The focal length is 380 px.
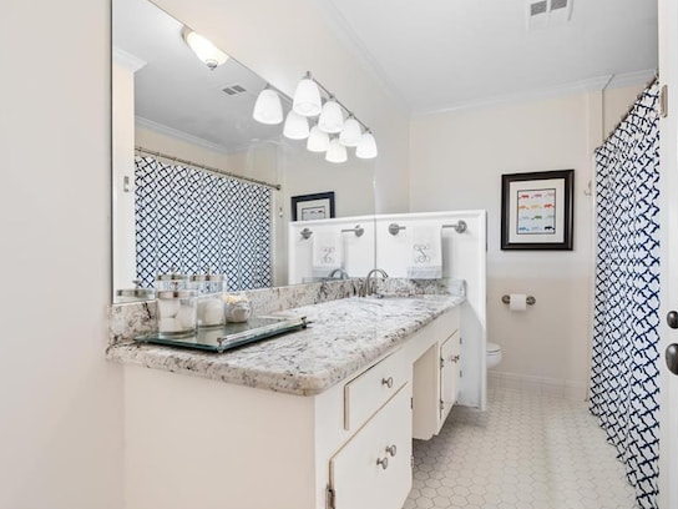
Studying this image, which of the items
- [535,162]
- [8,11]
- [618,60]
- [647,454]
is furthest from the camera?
[535,162]

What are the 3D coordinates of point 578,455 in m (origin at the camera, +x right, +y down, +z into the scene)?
(1.25, 1.05, 1.89)

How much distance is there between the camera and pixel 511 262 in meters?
2.92

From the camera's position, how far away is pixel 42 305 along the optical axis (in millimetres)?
862

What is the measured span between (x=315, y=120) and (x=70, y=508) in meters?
1.72

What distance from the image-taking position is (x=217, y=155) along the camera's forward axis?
1.36 metres

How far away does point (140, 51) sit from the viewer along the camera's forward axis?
3.58ft

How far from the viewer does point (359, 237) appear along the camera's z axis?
7.54 feet

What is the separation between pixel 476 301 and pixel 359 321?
1.20 meters

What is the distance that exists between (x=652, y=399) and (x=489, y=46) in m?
2.10

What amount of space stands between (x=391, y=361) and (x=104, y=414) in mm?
766

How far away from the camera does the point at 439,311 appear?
1.64 meters

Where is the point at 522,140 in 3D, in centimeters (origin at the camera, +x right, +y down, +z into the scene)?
(145, -90, 290)

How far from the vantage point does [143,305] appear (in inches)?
41.9

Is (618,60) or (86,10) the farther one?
(618,60)

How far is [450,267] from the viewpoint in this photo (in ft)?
7.64

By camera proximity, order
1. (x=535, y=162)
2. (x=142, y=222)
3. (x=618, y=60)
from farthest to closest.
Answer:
(x=535, y=162) > (x=618, y=60) > (x=142, y=222)

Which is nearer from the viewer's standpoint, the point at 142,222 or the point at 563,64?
the point at 142,222

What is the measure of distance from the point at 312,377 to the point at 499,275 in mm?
2614

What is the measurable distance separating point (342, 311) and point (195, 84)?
1007 millimetres

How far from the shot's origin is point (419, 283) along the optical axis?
7.73 ft

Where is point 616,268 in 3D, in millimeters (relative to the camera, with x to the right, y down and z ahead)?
(1534, 79, 2003)
